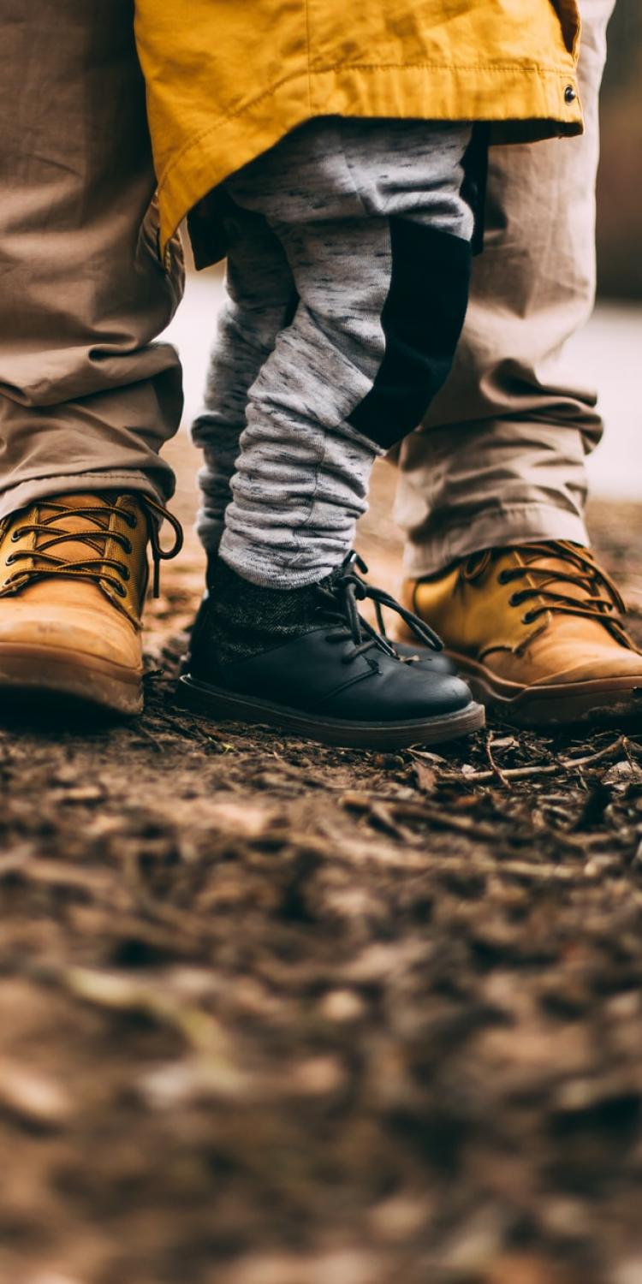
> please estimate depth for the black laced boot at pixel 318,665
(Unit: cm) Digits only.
99.3
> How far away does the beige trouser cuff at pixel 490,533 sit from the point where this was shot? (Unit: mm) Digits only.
1142
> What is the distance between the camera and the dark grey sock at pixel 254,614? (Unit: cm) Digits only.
100.0
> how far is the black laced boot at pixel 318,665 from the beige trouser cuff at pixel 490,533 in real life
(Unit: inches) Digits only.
8.1
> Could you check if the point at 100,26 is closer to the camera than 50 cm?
no
